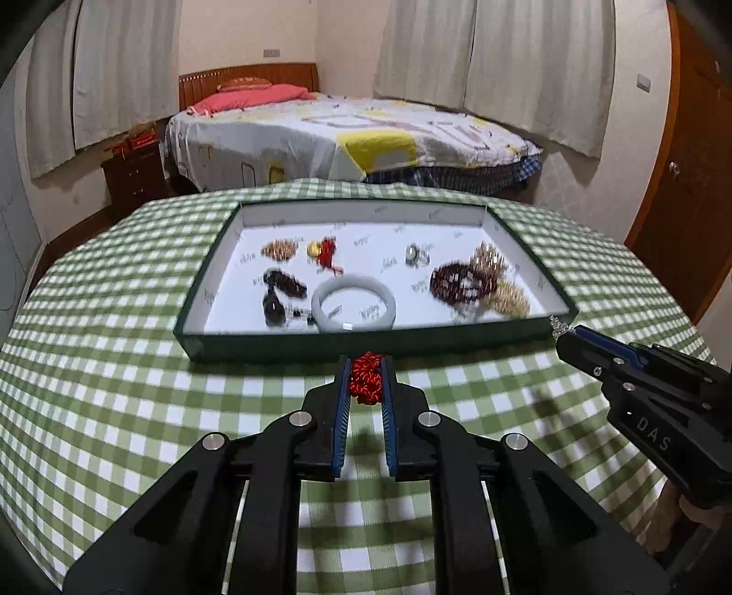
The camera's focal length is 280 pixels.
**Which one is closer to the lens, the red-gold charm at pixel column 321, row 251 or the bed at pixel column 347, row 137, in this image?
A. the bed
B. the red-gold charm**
B

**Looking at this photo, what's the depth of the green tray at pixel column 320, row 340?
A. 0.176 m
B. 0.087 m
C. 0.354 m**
A

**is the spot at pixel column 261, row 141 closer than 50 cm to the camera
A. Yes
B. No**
B

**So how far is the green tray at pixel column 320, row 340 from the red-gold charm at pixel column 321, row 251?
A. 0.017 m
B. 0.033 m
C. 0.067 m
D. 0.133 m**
D

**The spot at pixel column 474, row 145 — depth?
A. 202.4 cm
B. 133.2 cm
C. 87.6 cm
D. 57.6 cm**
C

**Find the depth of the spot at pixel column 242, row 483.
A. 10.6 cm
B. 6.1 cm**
B

